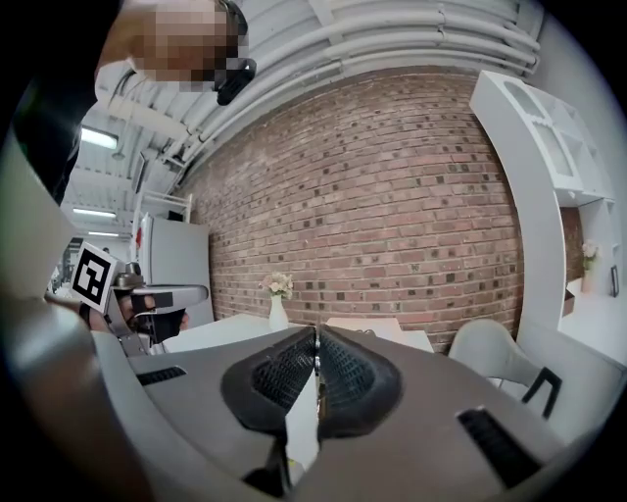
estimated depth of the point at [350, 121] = 78.6 cm
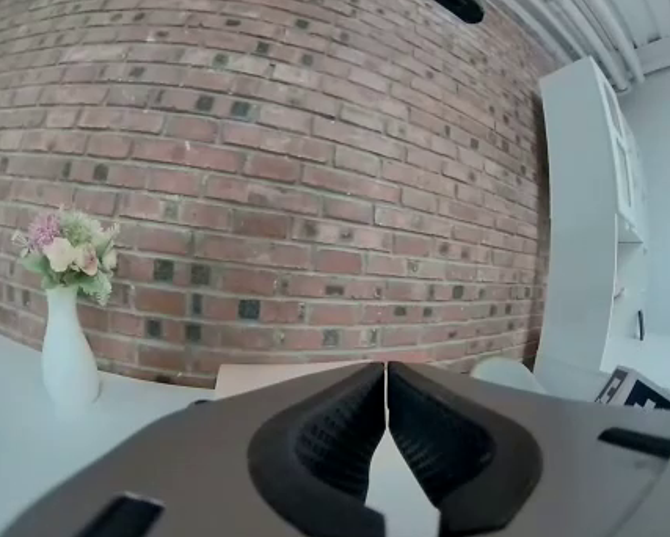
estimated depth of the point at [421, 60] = 55.3 cm
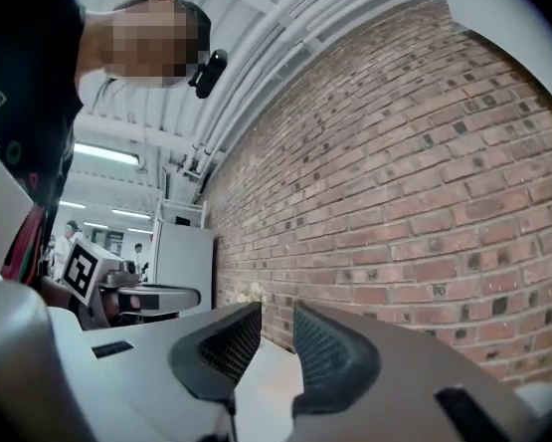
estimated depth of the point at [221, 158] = 219.7 cm
